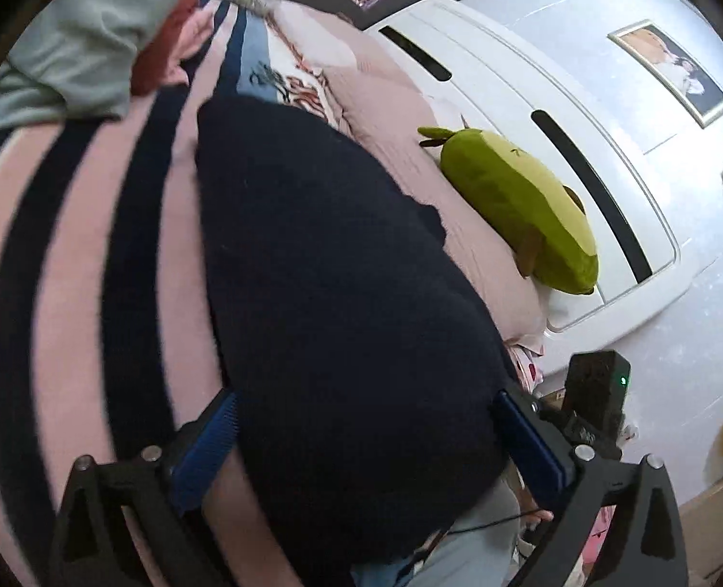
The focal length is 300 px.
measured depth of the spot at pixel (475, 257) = 33cm
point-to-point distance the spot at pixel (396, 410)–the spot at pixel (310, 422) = 3cm
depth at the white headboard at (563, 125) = 57cm
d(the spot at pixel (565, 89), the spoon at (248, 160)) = Not in this picture
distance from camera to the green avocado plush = 40cm
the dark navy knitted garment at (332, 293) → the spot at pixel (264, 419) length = 6cm
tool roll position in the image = Not found
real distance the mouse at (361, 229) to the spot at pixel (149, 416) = Not in this picture
